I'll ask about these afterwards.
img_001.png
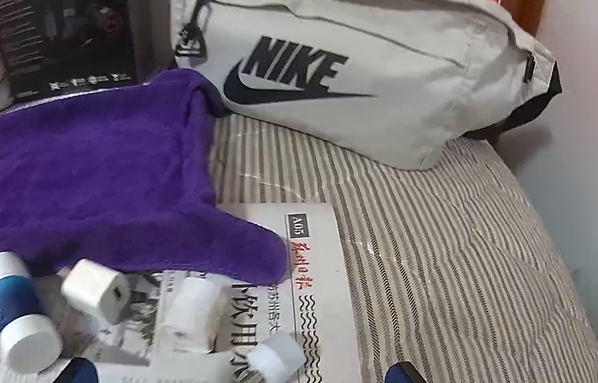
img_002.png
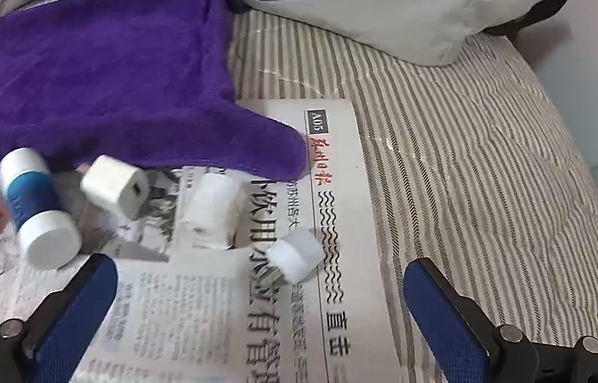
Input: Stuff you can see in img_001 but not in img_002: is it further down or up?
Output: up
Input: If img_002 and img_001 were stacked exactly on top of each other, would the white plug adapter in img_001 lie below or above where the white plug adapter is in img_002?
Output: below
